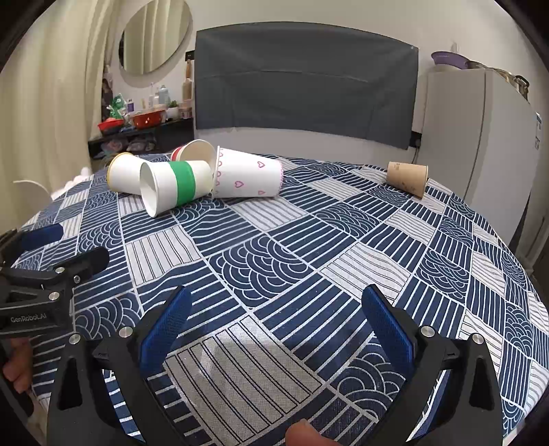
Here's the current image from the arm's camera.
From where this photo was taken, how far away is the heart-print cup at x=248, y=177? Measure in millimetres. ~258 millimetres
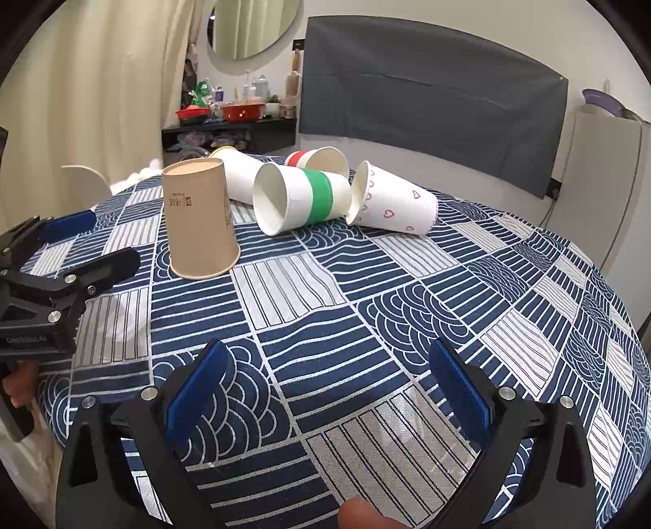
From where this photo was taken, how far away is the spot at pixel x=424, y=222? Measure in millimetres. ~250 millimetres
